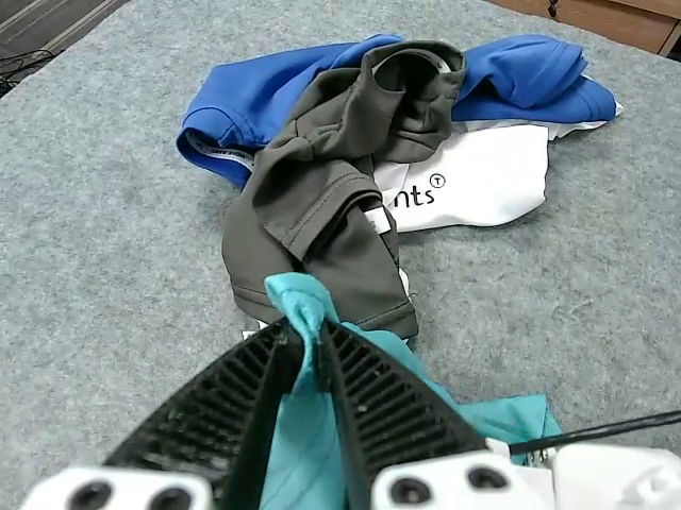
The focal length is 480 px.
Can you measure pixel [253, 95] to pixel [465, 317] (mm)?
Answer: It comes to 223 millimetres.
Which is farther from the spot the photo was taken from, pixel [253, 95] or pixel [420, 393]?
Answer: Pixel [253, 95] is further away.
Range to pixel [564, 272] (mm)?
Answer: Close to 323 millimetres.
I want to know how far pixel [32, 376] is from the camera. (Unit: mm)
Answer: It's 336 millimetres away.
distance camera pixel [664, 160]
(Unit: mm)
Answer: It's 350 millimetres away.
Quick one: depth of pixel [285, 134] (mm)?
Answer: I'd estimate 311 millimetres.
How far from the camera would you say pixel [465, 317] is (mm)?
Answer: Estimated at 309 millimetres.
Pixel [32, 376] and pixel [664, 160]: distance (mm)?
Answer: It's about 473 millimetres.
